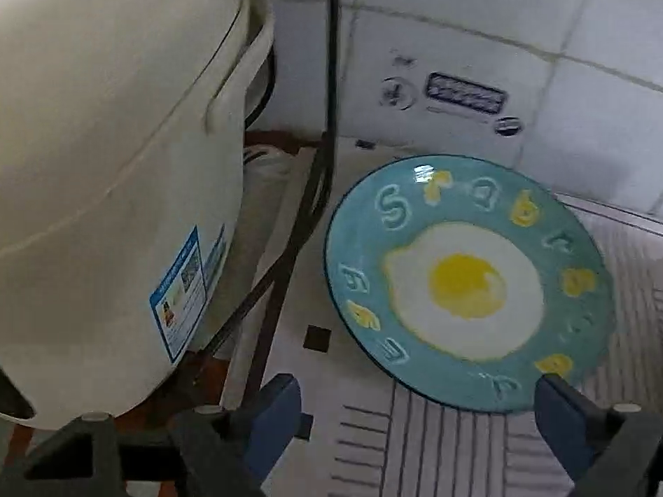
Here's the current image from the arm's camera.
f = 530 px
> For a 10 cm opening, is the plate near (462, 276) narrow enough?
No
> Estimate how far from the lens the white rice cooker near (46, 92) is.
13 cm
